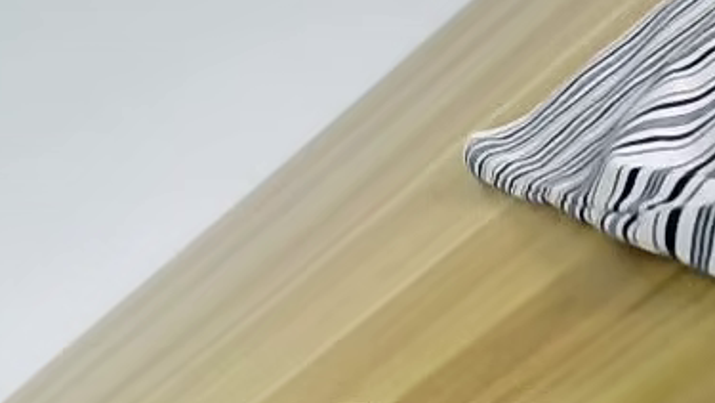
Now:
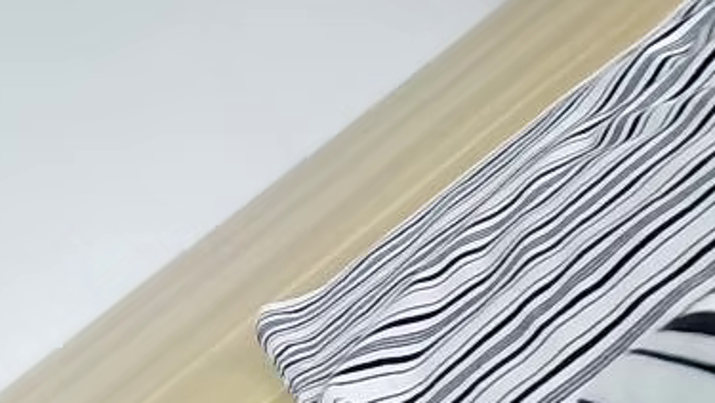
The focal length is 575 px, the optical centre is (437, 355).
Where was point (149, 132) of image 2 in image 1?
out of view
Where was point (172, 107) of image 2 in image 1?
out of view
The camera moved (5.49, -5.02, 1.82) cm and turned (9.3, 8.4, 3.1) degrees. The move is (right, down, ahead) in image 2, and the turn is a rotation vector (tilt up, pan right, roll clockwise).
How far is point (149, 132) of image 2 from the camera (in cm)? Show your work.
Match in image 1: out of view, so can't triangulate
Estimated depth ≈ 52.4 cm
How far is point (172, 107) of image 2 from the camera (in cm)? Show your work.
Match in image 1: out of view, so can't triangulate
Estimated depth ≈ 52.7 cm
